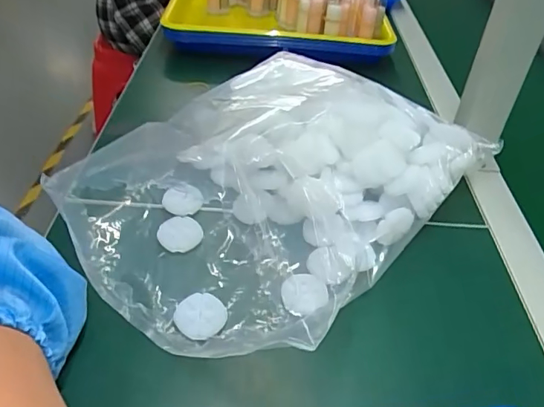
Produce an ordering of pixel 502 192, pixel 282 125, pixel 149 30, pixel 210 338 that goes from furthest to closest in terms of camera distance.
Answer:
pixel 149 30 → pixel 502 192 → pixel 282 125 → pixel 210 338

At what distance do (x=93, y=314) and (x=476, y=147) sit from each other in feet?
1.22

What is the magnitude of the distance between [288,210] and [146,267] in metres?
0.13

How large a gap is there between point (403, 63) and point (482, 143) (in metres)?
0.20

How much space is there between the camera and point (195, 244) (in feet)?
1.35

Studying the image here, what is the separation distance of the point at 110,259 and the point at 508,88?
15.27 inches

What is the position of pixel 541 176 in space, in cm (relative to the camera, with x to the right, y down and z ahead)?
(28.6, -2.9, 51.0)

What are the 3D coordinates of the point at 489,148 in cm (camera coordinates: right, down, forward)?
(21.5, -5.5, 47.5)

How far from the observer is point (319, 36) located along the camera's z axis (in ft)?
2.11

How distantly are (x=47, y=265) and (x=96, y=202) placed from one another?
14.0 centimetres

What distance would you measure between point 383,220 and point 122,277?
0.21 meters

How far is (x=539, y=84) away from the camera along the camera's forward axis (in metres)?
0.44

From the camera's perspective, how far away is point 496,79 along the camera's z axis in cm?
44.2

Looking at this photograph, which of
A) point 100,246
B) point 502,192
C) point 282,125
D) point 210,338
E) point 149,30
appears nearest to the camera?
point 210,338

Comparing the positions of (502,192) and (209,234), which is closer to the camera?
(209,234)

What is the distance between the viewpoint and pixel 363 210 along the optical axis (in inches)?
16.52

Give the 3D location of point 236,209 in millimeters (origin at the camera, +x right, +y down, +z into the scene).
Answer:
(-32, 6, 438)

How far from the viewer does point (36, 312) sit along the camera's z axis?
28.5 centimetres

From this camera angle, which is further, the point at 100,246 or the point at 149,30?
the point at 149,30

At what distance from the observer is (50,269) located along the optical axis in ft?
1.02

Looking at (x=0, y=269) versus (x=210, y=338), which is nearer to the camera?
(x=0, y=269)

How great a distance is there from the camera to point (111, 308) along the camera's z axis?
1.157 feet

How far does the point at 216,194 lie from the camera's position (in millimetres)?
450
